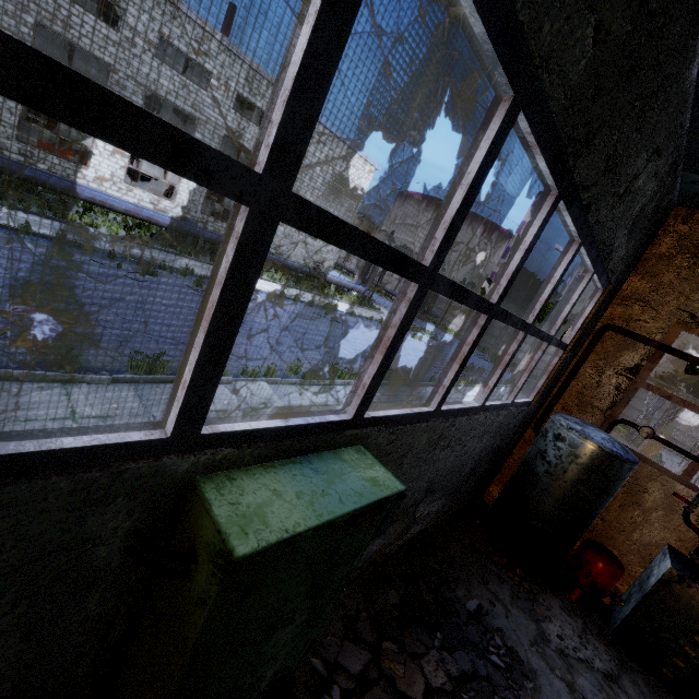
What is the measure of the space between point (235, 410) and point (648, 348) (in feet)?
26.2

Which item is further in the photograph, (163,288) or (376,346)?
(163,288)

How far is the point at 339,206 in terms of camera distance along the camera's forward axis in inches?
1202

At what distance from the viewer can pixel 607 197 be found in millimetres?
3727

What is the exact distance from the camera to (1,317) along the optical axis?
263 inches

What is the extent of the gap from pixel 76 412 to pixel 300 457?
491cm

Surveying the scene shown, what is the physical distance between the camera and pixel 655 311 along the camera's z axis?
6.38 metres

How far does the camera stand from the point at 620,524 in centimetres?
645

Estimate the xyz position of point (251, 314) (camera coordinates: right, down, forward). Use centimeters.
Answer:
(-388, -141, 1387)

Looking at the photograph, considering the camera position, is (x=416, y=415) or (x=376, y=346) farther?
(x=416, y=415)

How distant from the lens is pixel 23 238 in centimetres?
1076

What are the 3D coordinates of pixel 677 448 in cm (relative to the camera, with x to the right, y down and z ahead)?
(540, 163, 575)

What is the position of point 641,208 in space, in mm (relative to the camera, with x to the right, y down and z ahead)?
(4046, -1959, 4840)

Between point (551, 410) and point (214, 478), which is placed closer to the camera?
point (214, 478)

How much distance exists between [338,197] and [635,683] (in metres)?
31.1

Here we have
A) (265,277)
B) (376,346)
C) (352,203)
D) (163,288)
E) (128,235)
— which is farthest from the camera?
(352,203)

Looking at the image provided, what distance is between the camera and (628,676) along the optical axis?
5117 millimetres

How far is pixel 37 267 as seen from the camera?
936 centimetres

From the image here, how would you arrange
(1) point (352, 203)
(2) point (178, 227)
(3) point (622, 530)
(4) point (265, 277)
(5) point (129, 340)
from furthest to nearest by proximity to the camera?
(1) point (352, 203) > (4) point (265, 277) > (2) point (178, 227) > (5) point (129, 340) > (3) point (622, 530)

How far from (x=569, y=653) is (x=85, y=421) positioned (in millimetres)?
7852

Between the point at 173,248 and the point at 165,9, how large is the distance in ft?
39.2

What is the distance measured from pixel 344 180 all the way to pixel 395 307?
3060 cm

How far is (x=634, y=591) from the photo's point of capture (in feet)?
19.4
